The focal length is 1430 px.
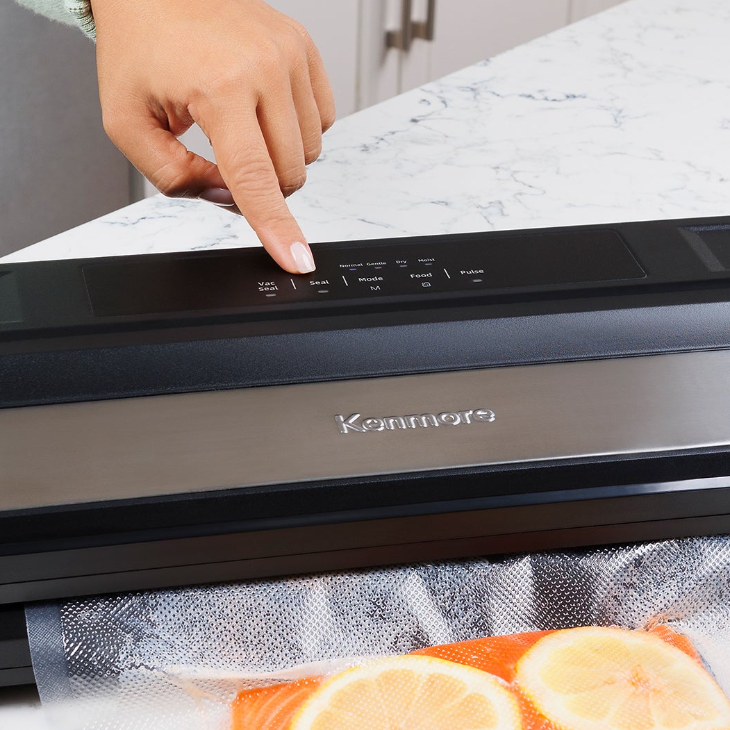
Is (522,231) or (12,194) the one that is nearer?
(522,231)

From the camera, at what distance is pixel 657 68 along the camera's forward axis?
1.26 metres

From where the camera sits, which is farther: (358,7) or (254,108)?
(358,7)

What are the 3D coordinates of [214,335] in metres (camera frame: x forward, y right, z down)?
(0.68, -0.07, -0.01)

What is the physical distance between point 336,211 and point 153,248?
0.14 m

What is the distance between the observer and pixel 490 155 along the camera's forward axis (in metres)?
1.11

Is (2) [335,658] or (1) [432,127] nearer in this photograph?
(2) [335,658]

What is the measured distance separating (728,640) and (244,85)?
0.38 metres

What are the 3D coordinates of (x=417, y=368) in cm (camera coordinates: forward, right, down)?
(68, 2, 0)

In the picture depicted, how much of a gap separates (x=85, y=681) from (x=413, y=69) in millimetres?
2155

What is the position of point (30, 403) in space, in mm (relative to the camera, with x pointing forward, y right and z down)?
(633, -148, 17)

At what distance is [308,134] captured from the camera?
0.83 m

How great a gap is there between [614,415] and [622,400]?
0.01 meters

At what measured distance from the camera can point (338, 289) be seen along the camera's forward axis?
72 cm

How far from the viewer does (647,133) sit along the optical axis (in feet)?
3.78

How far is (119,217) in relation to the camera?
102 centimetres

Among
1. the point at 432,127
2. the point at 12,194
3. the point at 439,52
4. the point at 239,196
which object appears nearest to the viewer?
the point at 239,196

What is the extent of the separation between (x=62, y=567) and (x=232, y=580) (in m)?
0.07

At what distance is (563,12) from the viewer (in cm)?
287

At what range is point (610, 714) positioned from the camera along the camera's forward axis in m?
0.56

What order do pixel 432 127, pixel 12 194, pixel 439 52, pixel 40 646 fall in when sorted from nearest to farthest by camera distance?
pixel 40 646, pixel 432 127, pixel 12 194, pixel 439 52

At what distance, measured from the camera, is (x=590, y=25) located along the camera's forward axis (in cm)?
134

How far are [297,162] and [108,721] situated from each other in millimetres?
351
